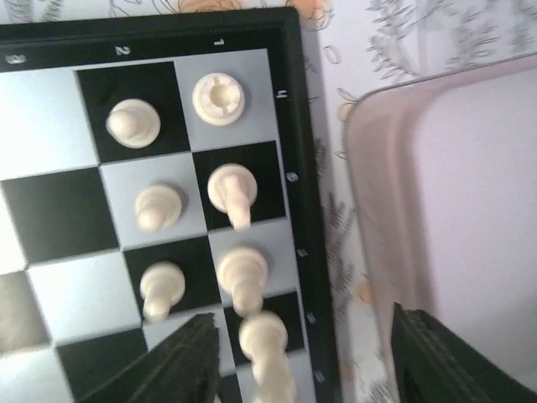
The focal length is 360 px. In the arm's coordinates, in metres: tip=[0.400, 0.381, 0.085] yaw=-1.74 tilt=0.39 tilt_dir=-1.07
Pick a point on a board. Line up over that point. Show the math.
Board: pixel (54, 252)
Where the gripper would land: (273, 261)
Gap right in the image ≈ -0.079 m
Gap up in the image ≈ 0.012 m
Image right, in the arm's axes = (cos(yaw), sin(yaw)) = (cos(-1.74), sin(-1.74)) = (-0.168, -0.986)
Image up, in the arm's axes = (-sin(yaw), cos(yaw)) = (0.986, -0.168)
Move = gap right · image right + gap up · image up = -0.079 · (-0.168, -0.986) + 0.012 · (0.986, -0.168) = (0.025, 0.076) m
Goal = tip + move = (0.400, 0.381) + (0.025, 0.076) = (0.425, 0.457) m
Distance to move = √(0.025² + 0.076²) = 0.080 m
Lined up already (within 0.02 m)? 0.080 ≥ 0.02, so no
